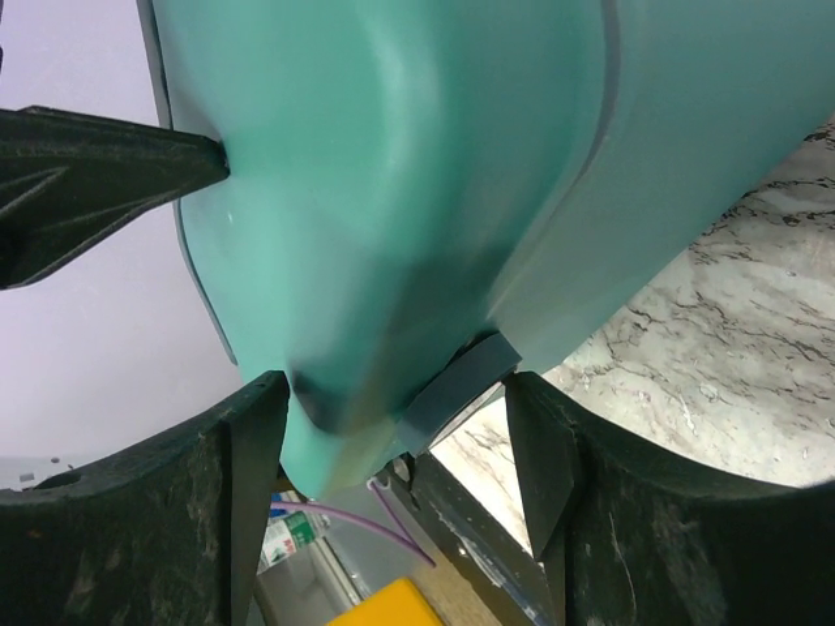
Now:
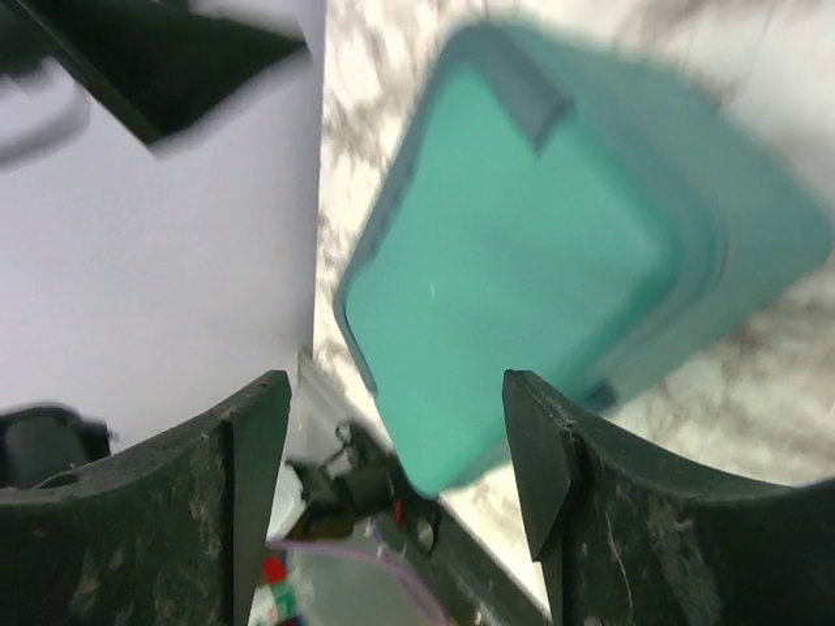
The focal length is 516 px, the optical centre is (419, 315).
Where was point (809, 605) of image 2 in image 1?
on the gripper
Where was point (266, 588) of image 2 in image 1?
[280, 522]
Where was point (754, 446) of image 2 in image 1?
[739, 350]
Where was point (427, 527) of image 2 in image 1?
[401, 462]
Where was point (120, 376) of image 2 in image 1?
[68, 336]
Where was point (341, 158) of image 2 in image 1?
hidden
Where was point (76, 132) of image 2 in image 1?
out of view
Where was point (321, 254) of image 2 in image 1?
hidden
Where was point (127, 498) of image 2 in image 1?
on the gripper
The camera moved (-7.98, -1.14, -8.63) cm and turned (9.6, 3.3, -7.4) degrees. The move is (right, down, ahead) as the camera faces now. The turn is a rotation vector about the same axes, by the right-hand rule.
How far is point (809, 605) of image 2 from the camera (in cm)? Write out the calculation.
Match in image 1: it moves with the camera, so can't triangulate
Depth by eye ≈ 4.1 cm
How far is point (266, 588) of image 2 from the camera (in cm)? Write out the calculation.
Match in image 1: (280, 522)
Lens distortion: small
Without the rotation = (280, 522) rotated by (-9.6, -3.3, 7.4) degrees = (200, 611)
Disparity in x = 200 - 266 = -66 px
Pixels from centre = 200 - 419 = -219 px
Depth = (focal length · move right - pixels from centre · move ahead) / disparity = (516 · (-7.98) - (-219) · (-8.63)) / (-66) = (-4117.68 - 1889.97) / (-66) = -6007.65 / (-66) = 91.0 cm
